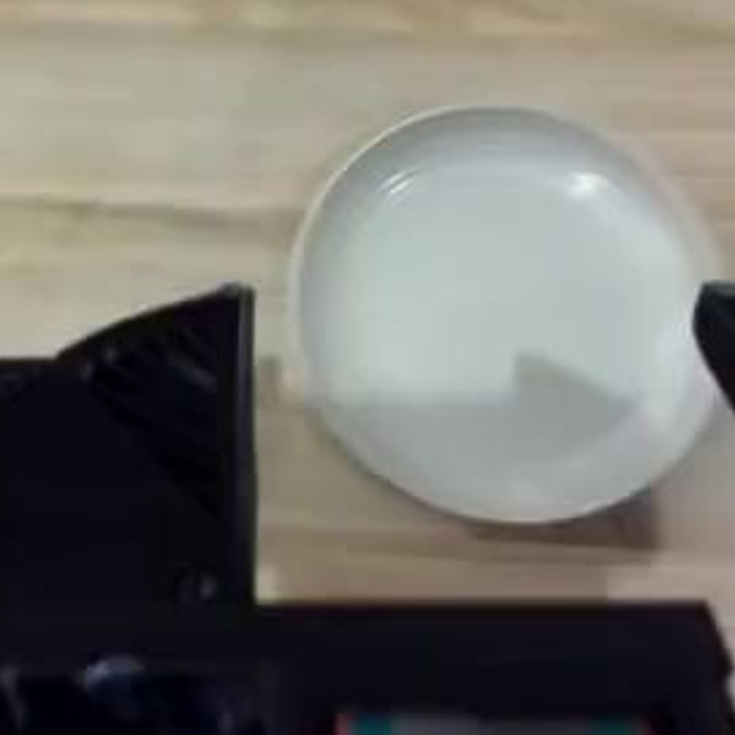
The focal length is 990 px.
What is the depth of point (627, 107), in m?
0.451
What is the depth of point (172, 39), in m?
0.474
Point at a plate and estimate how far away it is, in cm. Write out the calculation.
Location: (505, 264)
Endpoints: (504, 109), (504, 519)
Size in the image = 519 - 109 = 410 px
True size: about 18.2 cm
Depth = focal length * true size / size in the image = 990 * 18.2 / 410 = 43.9 cm
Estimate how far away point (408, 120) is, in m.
0.453
